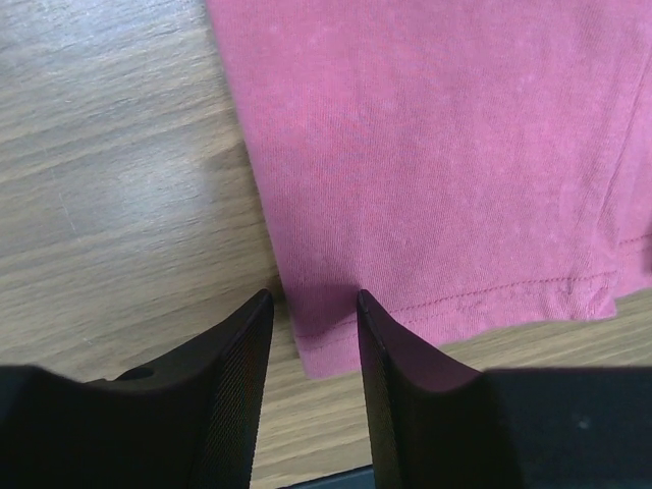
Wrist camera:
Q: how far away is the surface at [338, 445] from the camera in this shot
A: ~20.5 cm
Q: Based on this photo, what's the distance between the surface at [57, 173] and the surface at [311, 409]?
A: ~14.0 cm
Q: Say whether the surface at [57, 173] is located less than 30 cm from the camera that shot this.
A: Yep
